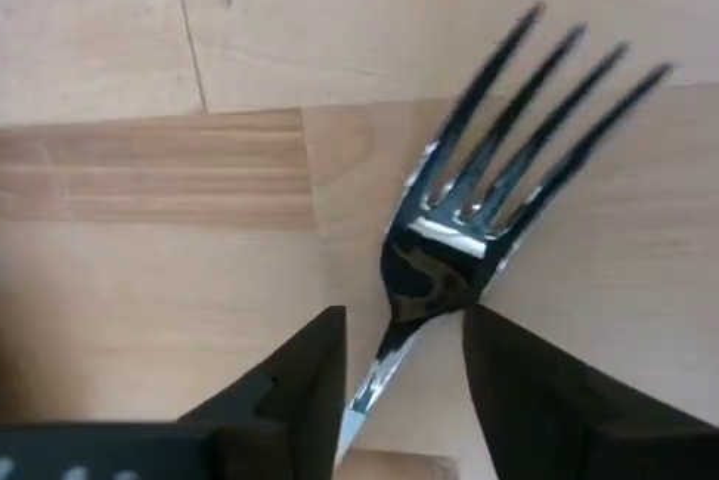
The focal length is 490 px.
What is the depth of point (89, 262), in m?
0.129
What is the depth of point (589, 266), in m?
0.105
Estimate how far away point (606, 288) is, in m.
0.106
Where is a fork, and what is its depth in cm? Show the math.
Position in the image: (451, 244)
Edges: (407, 183), (504, 265)
Span in pixels = √((504 − 407)² + (265 − 183)²) = 127 px
Physical span ≈ 2.7 cm
Depth = focal length × physical span ÷ span in pixels = 490 × 2.7 ÷ 127 = 10.4 cm
